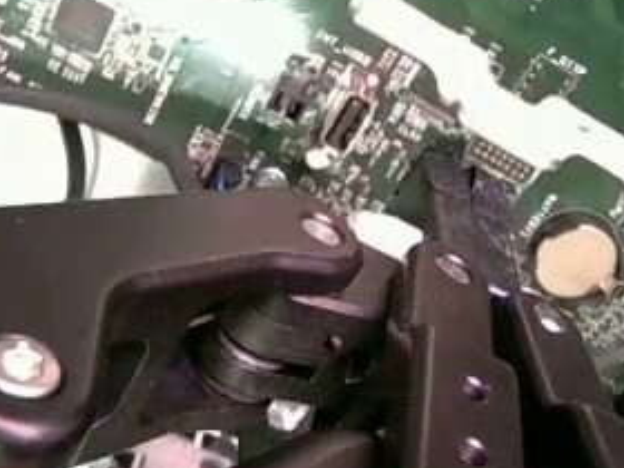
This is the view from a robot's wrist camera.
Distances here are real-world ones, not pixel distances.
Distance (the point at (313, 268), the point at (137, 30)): 0.104 m
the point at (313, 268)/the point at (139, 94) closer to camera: The point at (313, 268)
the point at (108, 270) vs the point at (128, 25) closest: The point at (108, 270)
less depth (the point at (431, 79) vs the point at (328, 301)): The point at (328, 301)
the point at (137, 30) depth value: 0.193 m
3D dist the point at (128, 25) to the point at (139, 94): 0.015 m
